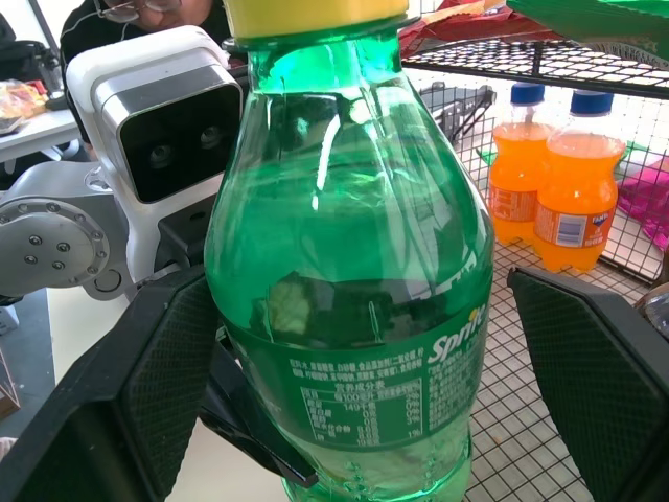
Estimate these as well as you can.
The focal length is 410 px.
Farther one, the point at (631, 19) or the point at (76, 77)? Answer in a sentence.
The point at (631, 19), it's more distant.
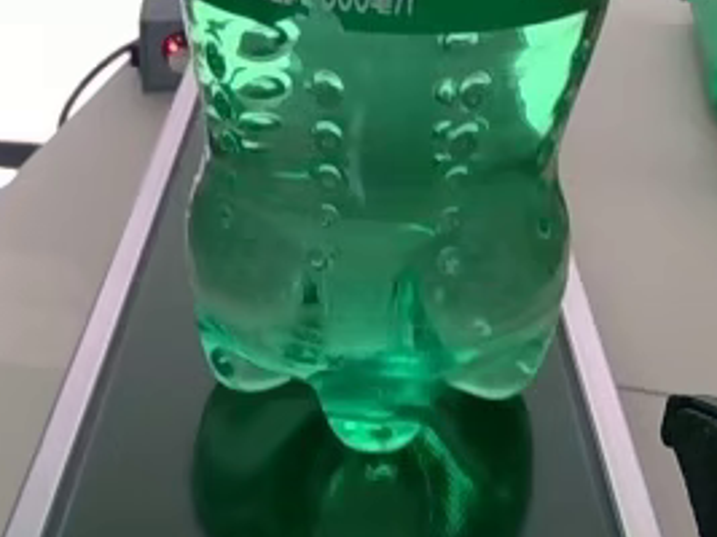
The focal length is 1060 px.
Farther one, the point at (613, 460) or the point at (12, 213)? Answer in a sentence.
The point at (12, 213), it's more distant.
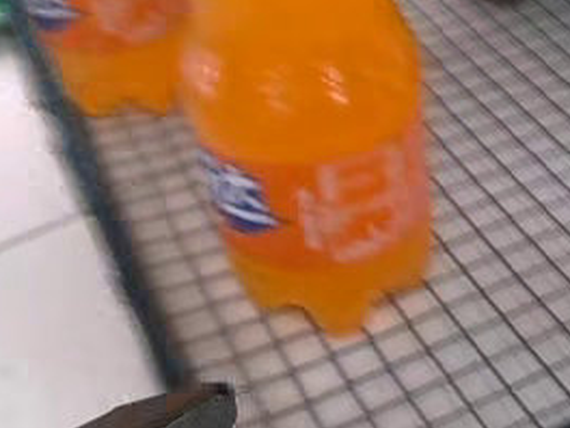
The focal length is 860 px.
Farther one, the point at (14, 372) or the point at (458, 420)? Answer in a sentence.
The point at (14, 372), it's more distant.
